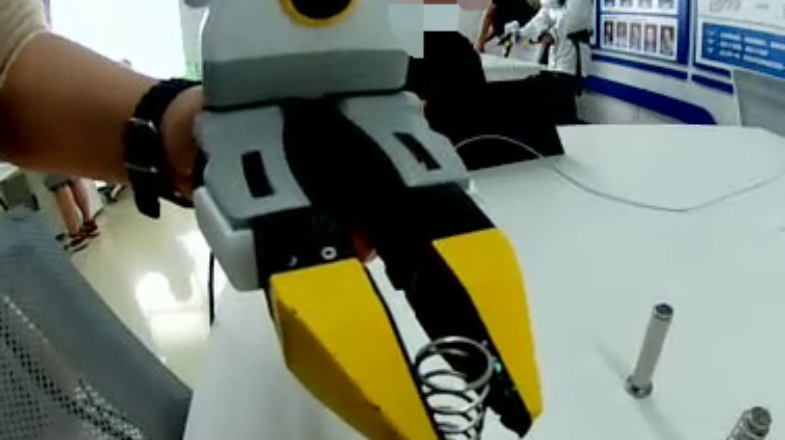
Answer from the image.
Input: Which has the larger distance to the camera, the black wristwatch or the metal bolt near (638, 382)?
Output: the metal bolt
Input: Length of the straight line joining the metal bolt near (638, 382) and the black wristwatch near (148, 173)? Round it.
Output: 29 cm
